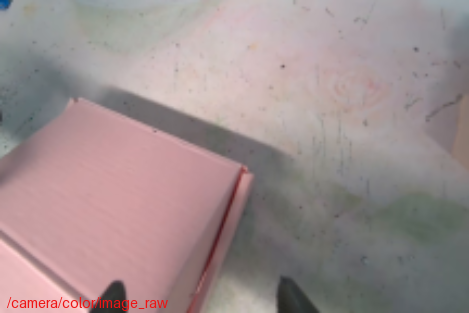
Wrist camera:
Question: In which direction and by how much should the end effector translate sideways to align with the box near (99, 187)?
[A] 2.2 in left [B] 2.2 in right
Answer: A

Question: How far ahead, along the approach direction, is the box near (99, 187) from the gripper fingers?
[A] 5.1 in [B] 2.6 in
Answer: B

